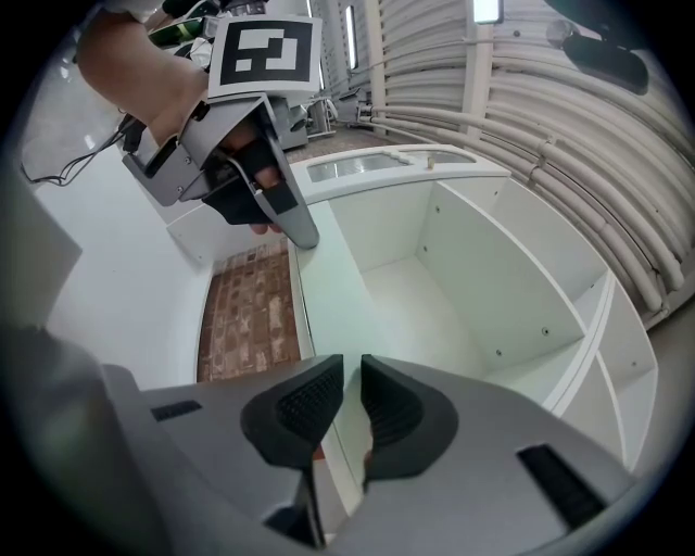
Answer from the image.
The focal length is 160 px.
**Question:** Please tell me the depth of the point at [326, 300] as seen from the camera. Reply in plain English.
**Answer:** Somewhere near 0.139 m.

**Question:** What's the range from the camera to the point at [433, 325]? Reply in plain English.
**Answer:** Depth: 0.371 m.

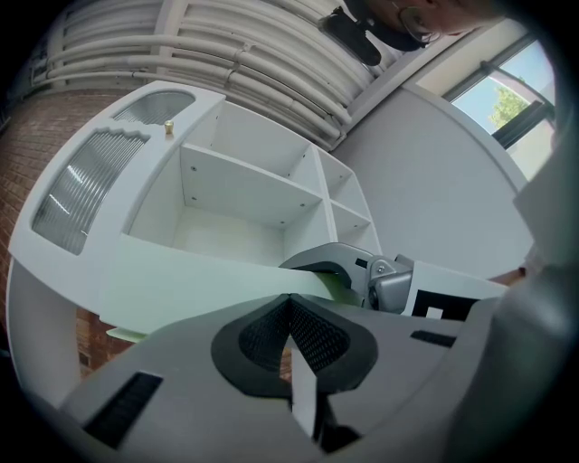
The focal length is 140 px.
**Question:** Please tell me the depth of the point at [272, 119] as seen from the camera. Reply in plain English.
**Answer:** Somewhere near 0.988 m.

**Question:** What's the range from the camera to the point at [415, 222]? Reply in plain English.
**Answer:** Depth: 0.643 m.

